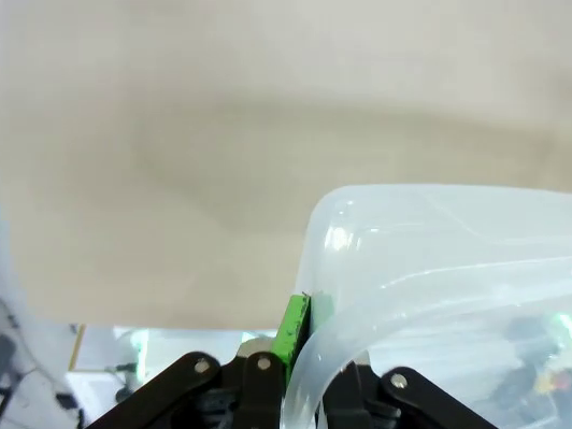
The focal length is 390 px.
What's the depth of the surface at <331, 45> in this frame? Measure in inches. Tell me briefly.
About 9.9 inches.
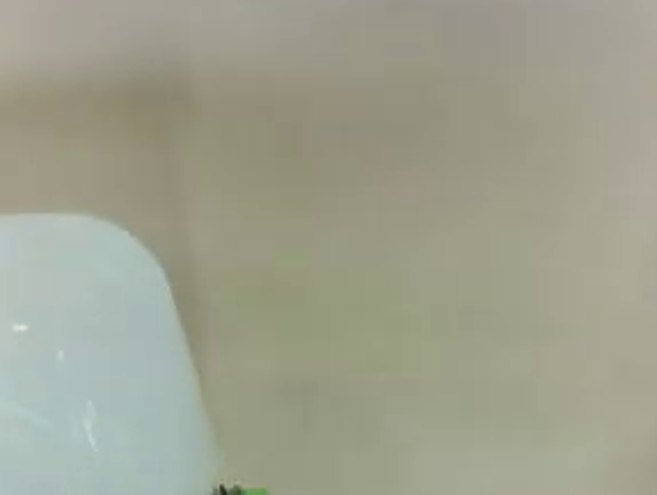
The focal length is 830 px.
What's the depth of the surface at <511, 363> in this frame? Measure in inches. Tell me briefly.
About 12.2 inches.
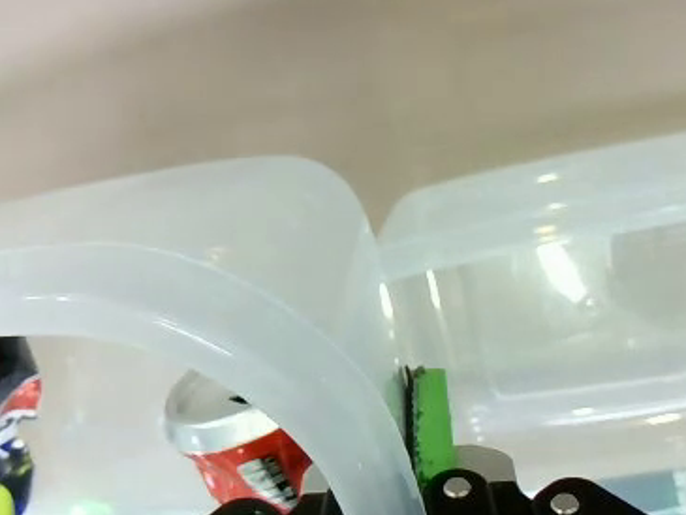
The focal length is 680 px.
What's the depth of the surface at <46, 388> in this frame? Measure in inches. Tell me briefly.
About 16.7 inches.
